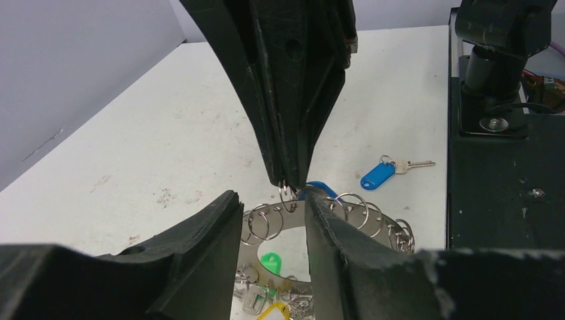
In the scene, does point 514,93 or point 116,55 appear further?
point 116,55

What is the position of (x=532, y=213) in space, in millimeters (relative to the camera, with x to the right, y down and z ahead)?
(245, 48, 277)

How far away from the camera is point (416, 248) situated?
0.280 m

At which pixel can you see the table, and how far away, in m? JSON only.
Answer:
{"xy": [378, 175], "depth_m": 0.346}

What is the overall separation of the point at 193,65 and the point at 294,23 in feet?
2.178

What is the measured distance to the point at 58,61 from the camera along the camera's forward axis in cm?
60.0

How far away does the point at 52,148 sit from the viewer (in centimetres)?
58.9

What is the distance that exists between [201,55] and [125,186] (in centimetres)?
45.0

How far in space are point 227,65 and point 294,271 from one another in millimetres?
220

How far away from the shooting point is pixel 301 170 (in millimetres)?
162

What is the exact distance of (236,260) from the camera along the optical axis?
0.129 metres

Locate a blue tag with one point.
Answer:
(333, 193)

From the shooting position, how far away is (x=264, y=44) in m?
0.130

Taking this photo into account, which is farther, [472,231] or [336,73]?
[472,231]

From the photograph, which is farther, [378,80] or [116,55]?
[116,55]

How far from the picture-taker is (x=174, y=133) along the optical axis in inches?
20.45

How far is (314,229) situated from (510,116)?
15.34 inches

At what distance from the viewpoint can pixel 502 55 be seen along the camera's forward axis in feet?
1.129

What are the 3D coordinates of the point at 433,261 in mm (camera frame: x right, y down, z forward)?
(17, 11, 32)
